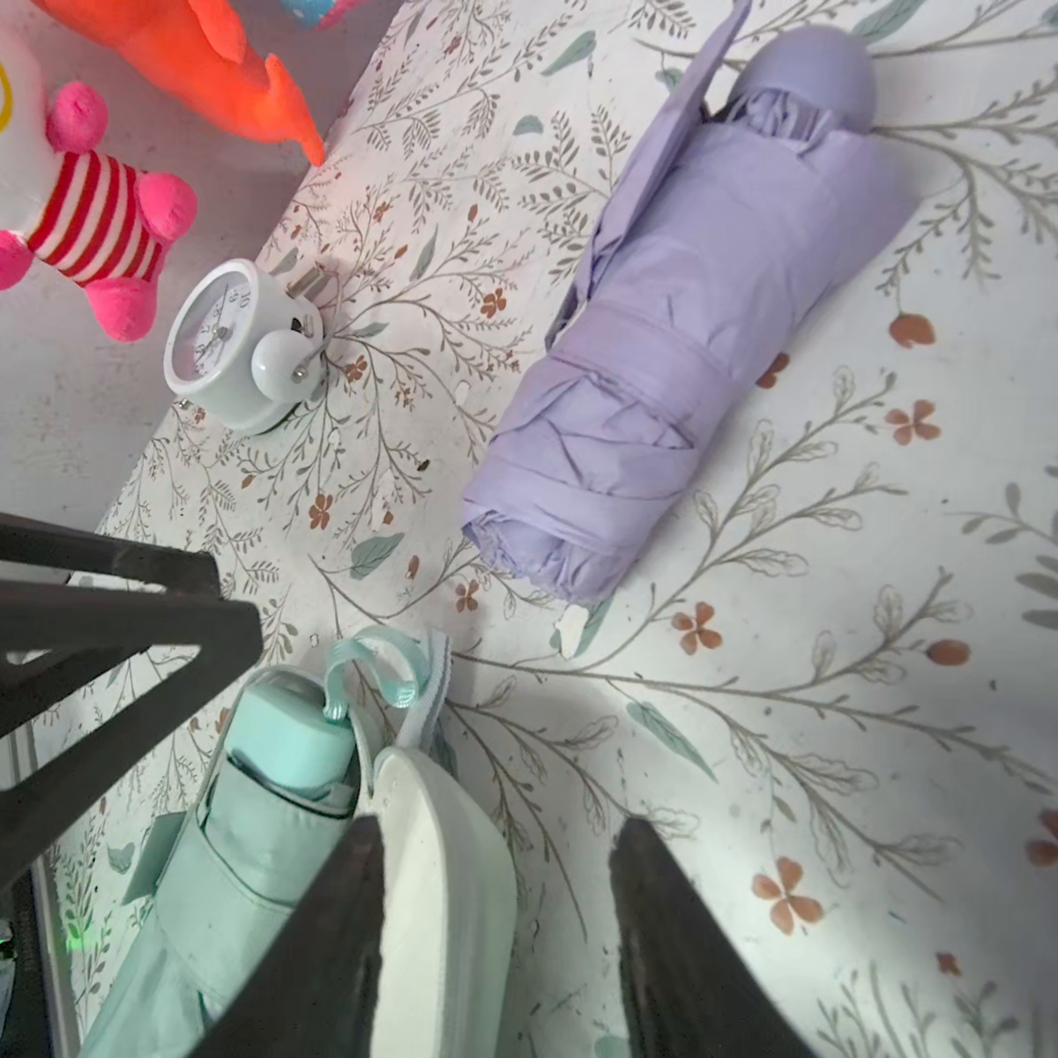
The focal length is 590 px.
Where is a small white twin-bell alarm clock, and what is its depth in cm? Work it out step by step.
Location: (244, 346)
Edge pixels: (206, 410), (285, 292)
Size in pixels = sqrt((285 - 206)^2 + (410 - 292)^2) = 142 px
True size ≈ 7.5 cm
Distance = focal length * true size / size in pixels = 590 * 7.5 / 142 = 31.2 cm
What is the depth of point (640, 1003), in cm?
8.2
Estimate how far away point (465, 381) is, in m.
0.27
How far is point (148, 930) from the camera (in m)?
0.20
